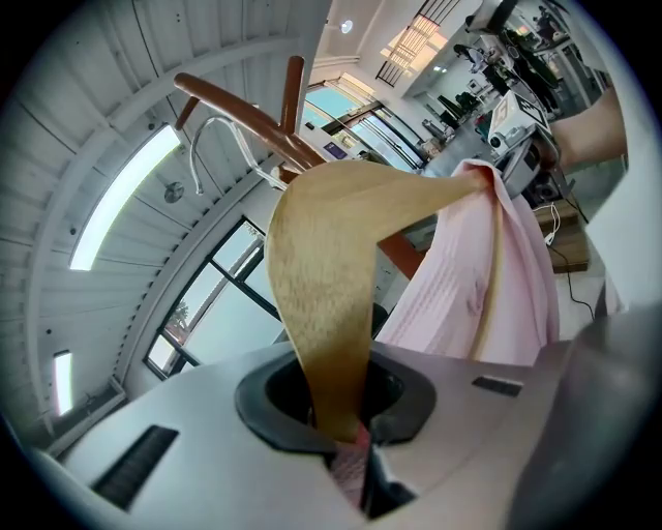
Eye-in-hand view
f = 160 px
Judging by depth only, is the spot at (298, 217) nearer to the viewer than the spot at (395, 153)? Yes or no?
Yes.

If I'm looking through this camera, how far away is the spot at (266, 306)? (in m)
2.60

how far is it the spot at (266, 306) to the spot at (395, 153)
(in m)
5.23

